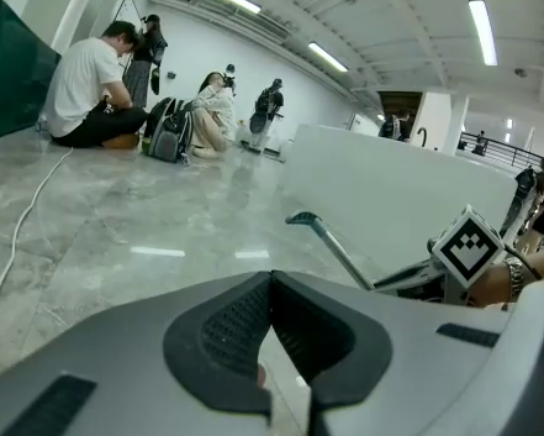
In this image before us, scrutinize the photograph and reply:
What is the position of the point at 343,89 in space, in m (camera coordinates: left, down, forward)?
(-2.118, -3.637, 4.393)

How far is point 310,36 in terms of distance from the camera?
2.834 m

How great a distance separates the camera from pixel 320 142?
1.212 m

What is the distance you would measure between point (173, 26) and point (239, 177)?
4.067m

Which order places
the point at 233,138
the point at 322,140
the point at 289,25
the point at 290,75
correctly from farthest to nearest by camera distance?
1. the point at 290,75
2. the point at 289,25
3. the point at 233,138
4. the point at 322,140

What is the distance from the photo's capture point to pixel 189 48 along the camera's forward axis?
2.733 metres

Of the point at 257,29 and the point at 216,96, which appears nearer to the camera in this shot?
the point at 216,96

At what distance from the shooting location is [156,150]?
3.358ft

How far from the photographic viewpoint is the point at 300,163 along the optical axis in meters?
1.385

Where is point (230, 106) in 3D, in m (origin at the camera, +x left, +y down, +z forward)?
(0.379, -0.978, 1.447)

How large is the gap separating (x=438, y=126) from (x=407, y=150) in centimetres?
420.4

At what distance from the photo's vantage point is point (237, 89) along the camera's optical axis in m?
3.609

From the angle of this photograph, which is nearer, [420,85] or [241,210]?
[241,210]

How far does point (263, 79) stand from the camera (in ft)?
12.197

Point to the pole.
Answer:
(334, 248)

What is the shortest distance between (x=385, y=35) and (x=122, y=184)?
4.309 m

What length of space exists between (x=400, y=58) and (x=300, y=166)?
3.839 metres

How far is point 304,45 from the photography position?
3178 mm
